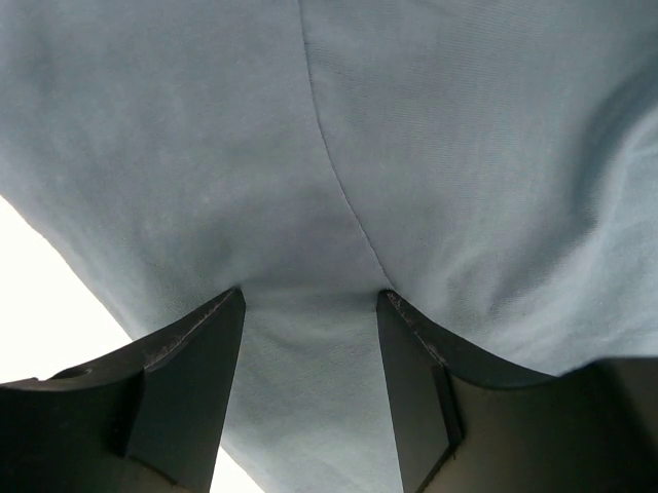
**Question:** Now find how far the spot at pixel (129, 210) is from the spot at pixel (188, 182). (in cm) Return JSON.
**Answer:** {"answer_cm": 2.4}

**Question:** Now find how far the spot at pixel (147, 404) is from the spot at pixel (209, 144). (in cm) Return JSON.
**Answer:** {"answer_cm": 8.6}

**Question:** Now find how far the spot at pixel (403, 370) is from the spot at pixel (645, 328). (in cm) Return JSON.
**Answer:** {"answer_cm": 11.3}

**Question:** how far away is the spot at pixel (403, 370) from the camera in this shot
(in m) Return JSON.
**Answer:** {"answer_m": 0.104}

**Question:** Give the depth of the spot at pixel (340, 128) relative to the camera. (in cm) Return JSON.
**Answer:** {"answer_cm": 12.9}

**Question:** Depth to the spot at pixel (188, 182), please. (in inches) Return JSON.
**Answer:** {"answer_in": 5.3}

